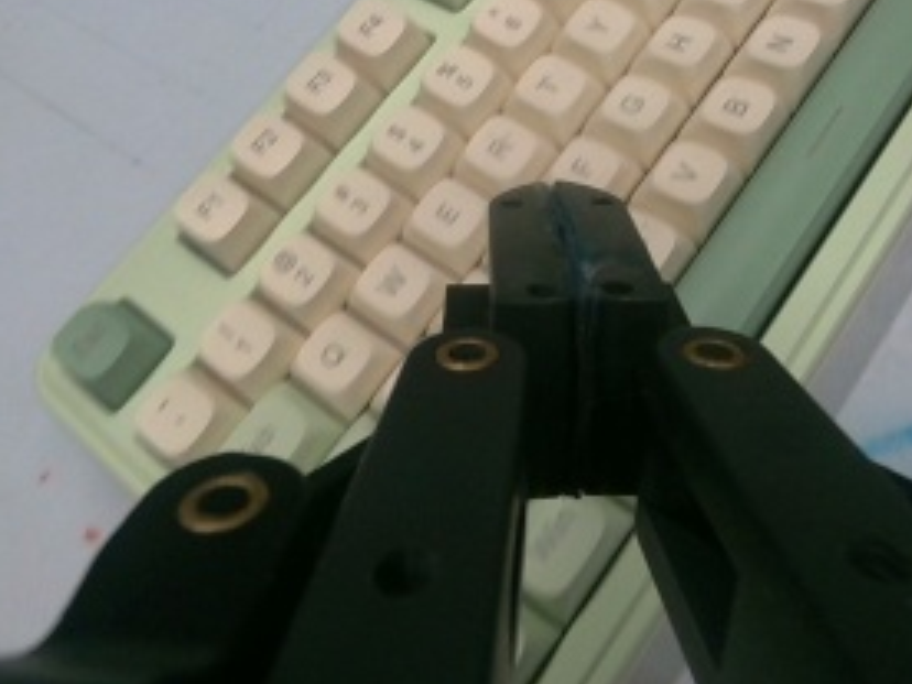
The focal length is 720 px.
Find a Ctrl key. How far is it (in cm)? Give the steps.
Position in the image: (110, 345)
Endpoints: (76, 313), (144, 380)
Size in the image = √((144 − 76)² + (380 − 313)²) = 95 px
Physical size ≈ 2.0 cm
Distance from the camera = focal length × physical size ÷ size in the image = 720 × 2.0 ÷ 95 = 15.2 cm
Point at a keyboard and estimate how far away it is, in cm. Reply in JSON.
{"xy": [718, 54], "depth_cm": 15.7}
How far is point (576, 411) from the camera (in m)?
0.089
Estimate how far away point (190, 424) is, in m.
0.141
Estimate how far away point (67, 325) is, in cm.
15.0
